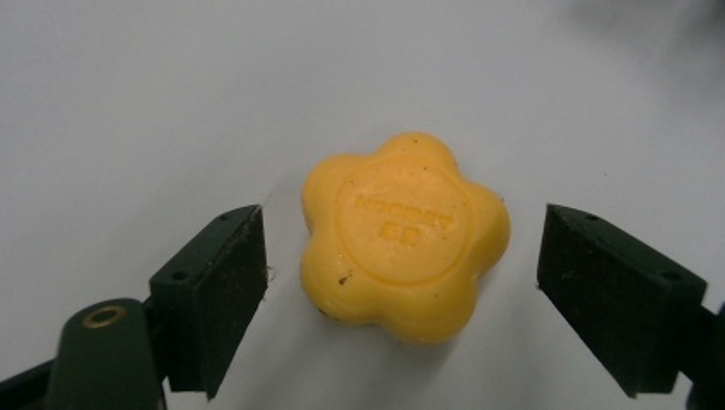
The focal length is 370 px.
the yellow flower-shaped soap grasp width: 5.6 cm
